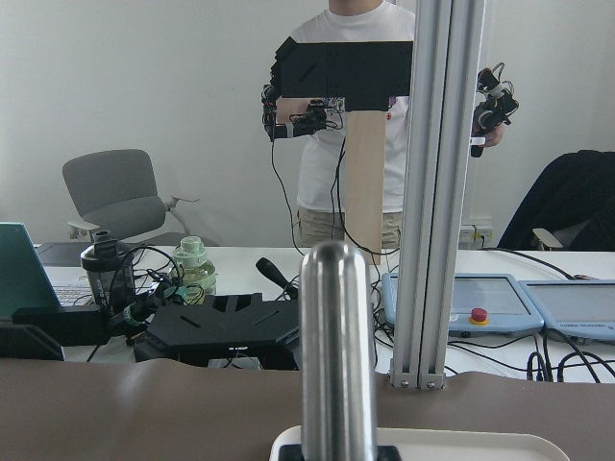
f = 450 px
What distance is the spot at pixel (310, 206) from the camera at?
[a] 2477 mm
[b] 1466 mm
b
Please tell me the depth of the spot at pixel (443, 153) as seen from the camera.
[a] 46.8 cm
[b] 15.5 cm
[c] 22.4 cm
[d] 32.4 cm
a
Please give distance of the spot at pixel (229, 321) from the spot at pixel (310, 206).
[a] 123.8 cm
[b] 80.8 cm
b
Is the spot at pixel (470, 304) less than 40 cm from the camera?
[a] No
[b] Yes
a
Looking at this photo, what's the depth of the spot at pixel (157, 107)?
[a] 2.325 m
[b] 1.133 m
a
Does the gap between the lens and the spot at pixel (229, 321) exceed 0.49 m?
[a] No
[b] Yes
b
